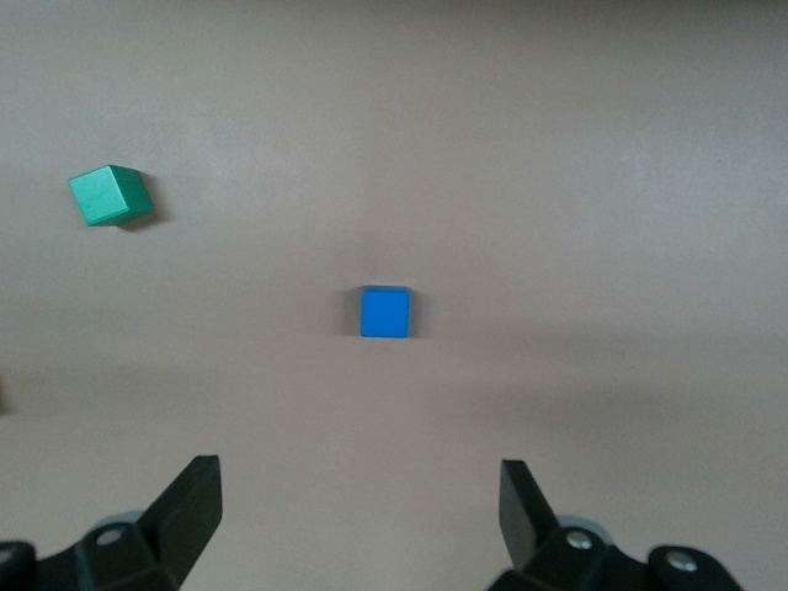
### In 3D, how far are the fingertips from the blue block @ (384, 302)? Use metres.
0.337

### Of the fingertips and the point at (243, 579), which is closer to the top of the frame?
the fingertips

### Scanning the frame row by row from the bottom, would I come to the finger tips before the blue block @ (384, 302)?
yes

